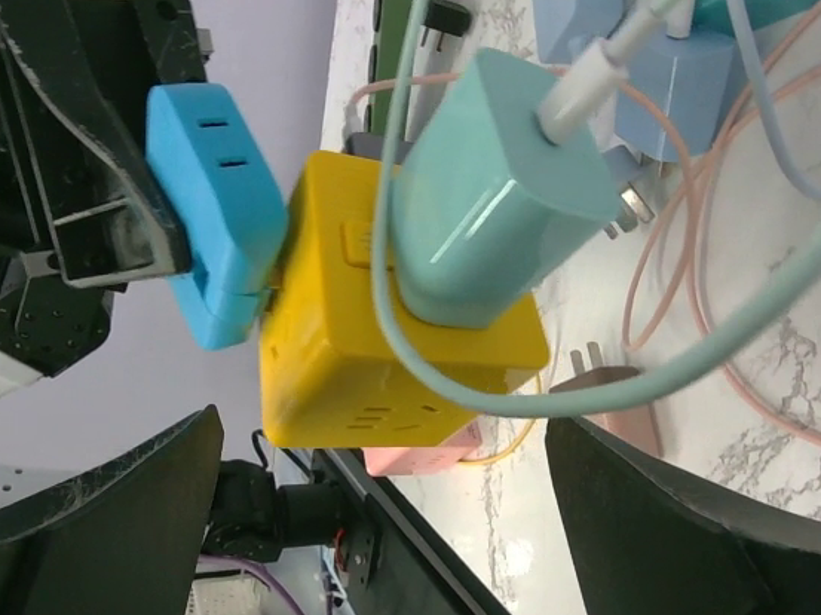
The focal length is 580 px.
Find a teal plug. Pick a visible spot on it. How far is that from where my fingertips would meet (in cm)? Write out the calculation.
Where the fingertips would meet: pixel (383, 422), depth ≈ 14.9 cm
Teal plug: pixel (493, 202), depth ≈ 10.0 cm
Ahead = object depth - fingertip depth = 10.0 - 14.9 = -4.9 cm
Right of the fingertips ≈ 2.0 cm
Down from the fingertips ≈ -4.5 cm
Distance = sqrt(ahead^2 + right^2 + down^2) = sqrt((-4.9)^2 + 2.0^2 + (-4.5)^2) = 6.9 cm
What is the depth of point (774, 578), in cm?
6.1
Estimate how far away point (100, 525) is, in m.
0.088
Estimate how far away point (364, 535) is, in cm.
54.0
